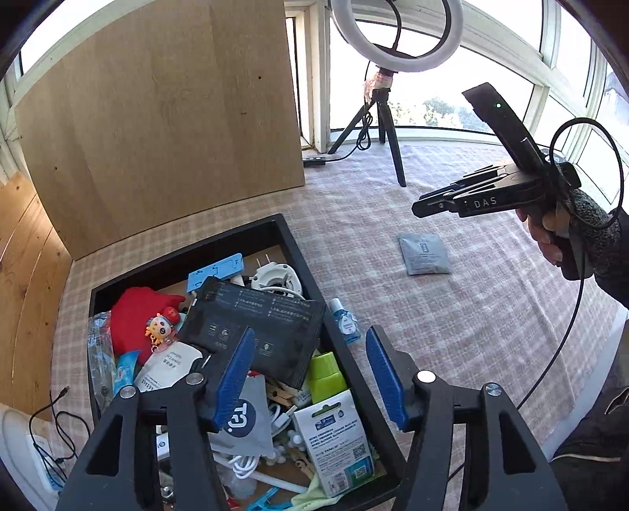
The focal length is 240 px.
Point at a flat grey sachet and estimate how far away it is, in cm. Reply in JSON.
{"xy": [425, 254], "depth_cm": 31.5}
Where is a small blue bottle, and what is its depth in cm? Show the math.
Position in the image: (346, 320)
Opposite edges: (335, 297), (355, 341)
Apparent span = √((355 − 335)² + (341 − 297)²) = 48 px
Actual span ≈ 5.6 cm
Distance from the camera = focal length × actual span / apparent span = 240 × 5.6 / 48 = 28.0 cm
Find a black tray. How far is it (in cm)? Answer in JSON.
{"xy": [295, 253], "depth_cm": 27.3}
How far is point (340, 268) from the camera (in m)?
0.317
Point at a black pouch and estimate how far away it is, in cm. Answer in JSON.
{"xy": [256, 318], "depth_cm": 20.9}
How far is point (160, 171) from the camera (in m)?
0.319
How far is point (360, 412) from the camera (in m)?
0.182
